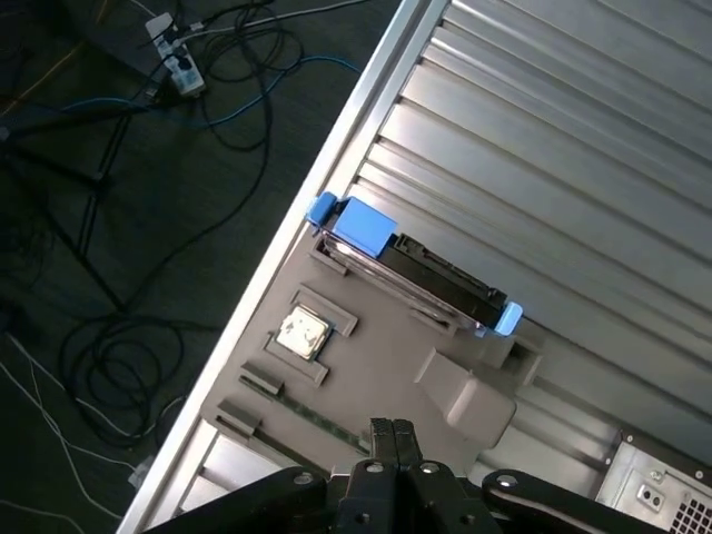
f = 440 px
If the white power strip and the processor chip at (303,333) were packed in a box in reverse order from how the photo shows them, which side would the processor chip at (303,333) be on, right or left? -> Left.
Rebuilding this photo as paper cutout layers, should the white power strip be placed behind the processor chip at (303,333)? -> Yes.
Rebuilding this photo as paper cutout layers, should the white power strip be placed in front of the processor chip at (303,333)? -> No.
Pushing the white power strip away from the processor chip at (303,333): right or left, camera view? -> Left.
